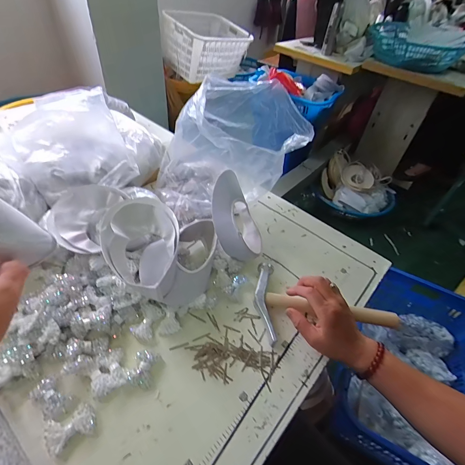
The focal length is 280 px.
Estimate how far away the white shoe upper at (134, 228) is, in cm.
44.6
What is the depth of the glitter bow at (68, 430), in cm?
34.2
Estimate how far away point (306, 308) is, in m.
0.454
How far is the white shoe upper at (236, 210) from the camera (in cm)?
53.6
